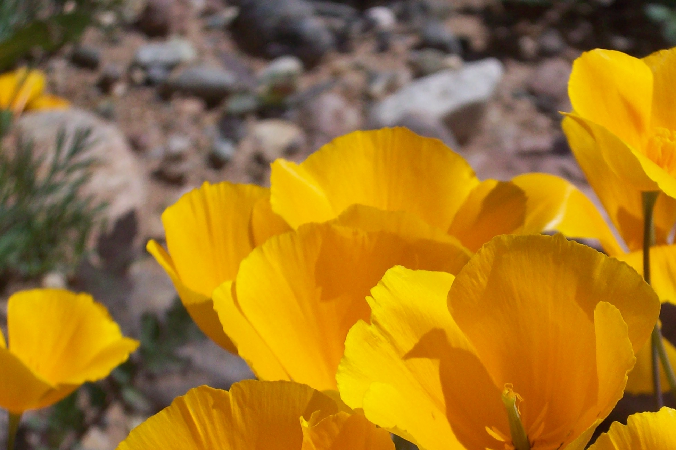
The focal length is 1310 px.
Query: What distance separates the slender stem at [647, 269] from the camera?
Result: 253 mm.
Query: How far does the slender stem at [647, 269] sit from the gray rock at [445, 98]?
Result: 334 mm.
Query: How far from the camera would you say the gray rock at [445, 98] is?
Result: 567 mm.
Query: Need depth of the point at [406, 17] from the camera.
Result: 680 mm.
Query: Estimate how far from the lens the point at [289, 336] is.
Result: 235 mm.
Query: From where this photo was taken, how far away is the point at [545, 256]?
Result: 210 mm.
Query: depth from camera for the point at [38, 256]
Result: 539 mm.
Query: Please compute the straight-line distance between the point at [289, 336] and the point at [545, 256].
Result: 53 mm.
